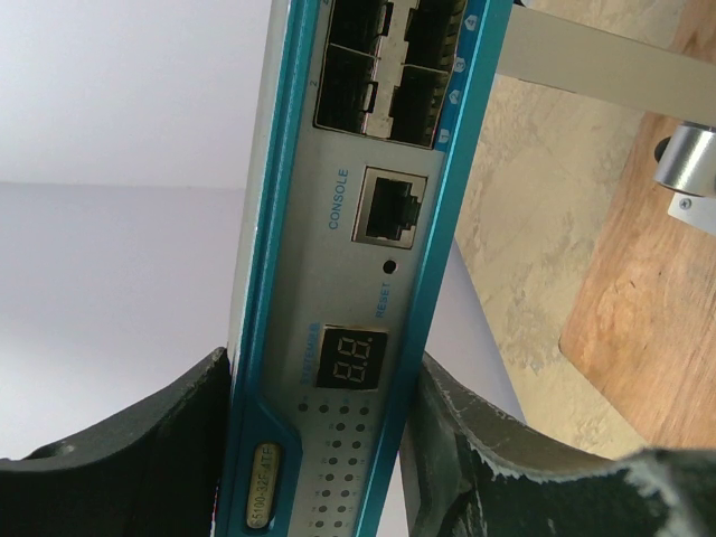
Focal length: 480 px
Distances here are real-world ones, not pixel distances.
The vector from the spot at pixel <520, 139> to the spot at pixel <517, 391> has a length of 298 mm.
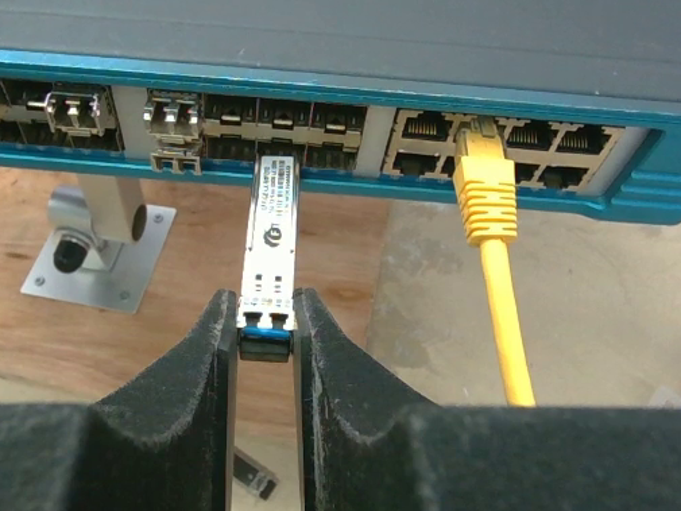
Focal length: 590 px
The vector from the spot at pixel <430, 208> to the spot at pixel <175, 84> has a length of 370 mm.
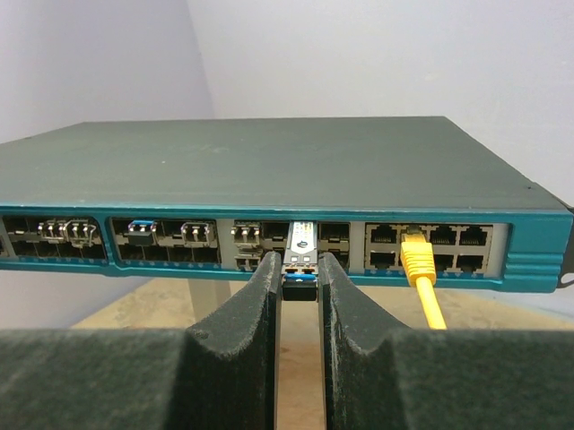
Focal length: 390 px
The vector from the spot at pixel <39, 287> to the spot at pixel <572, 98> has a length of 808 mm.
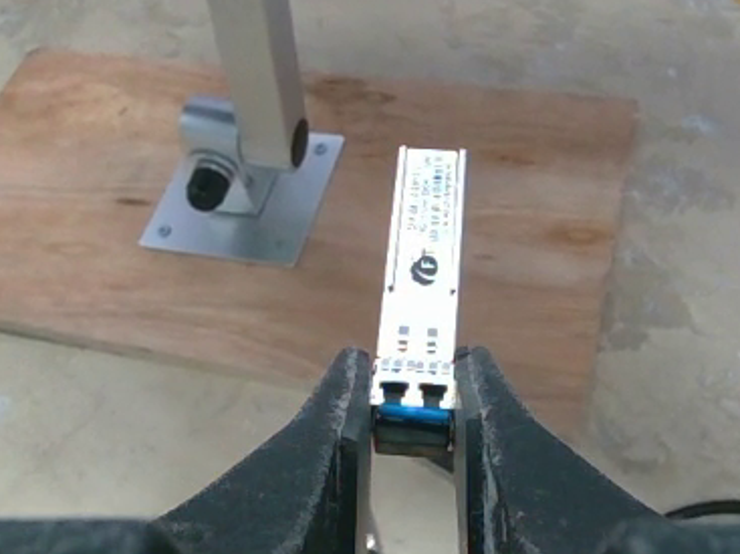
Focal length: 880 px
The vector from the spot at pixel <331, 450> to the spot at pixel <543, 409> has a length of 330 mm.
